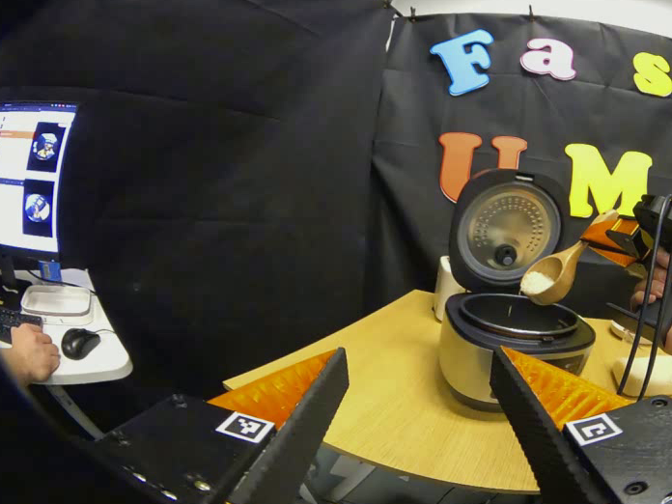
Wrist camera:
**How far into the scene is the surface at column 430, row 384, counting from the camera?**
about 19.3 inches

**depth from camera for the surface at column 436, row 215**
about 43.2 inches

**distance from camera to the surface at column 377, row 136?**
about 45.3 inches

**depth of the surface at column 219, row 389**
about 38.7 inches

